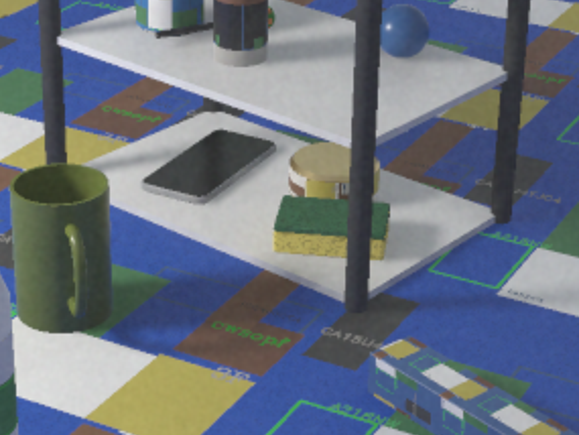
<question>Compute the norm of the vector from the box near (476,417) to the phone near (208,167). Answer in a sentence.</question>
<answer>A string stretched from the box near (476,417) to the phone near (208,167) would measure 1.6 ft.</answer>
<question>Compute the norm of the vector from the ball near (403,31) to the surface at (421,244). Answer in a sentence.</question>
<answer>A string stretched from the ball near (403,31) to the surface at (421,244) would measure 0.6 ft.</answer>
<question>Compute the norm of the vector from the surface at (76,232) to the surface at (285,149). Answer in a sentence.</question>
<answer>A string stretched from the surface at (76,232) to the surface at (285,149) would measure 1.3 ft.</answer>
<question>Compute the norm of the vector from the surface at (287,232) to the surface at (521,350). Answer in a sentence.</question>
<answer>A string stretched from the surface at (287,232) to the surface at (521,350) would measure 0.8 ft.</answer>
<question>Compute the norm of the vector from the surface at (317,236) to the surface at (500,196). Answer in a sentence.</question>
<answer>A string stretched from the surface at (317,236) to the surface at (500,196) would measure 0.6 ft.</answer>
<question>Depth reading at the box near (476,417)? Answer in a sentence.</question>
<answer>The camera is separated from the box near (476,417) by 3.8 ft.</answer>
